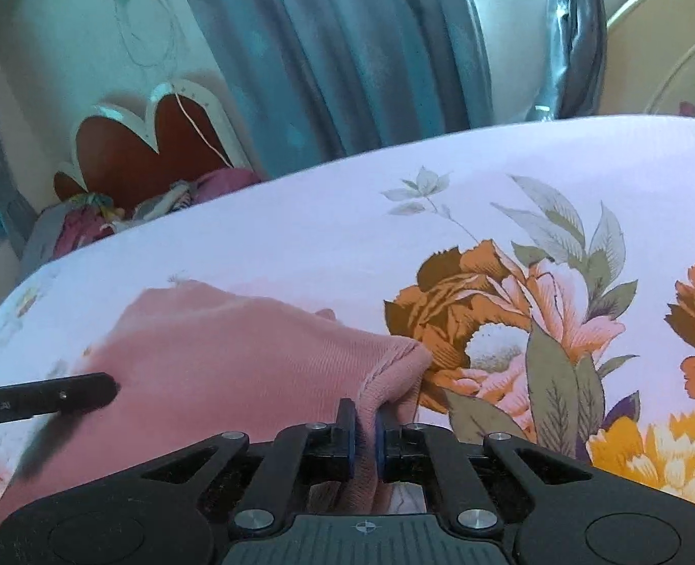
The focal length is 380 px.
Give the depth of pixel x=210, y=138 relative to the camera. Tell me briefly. Around 133 cm.
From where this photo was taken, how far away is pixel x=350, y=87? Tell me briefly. About 107 cm from the camera.
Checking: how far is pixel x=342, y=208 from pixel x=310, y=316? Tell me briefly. approx 15 cm
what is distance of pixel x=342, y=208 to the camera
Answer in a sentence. It's roughly 31 cm from the lens.
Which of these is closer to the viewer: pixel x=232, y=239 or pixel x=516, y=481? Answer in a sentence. I'd say pixel x=516, y=481.
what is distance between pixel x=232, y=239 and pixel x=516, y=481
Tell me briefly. Roughly 34 cm.
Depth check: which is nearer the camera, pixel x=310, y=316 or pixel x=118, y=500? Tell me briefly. Closer: pixel x=118, y=500
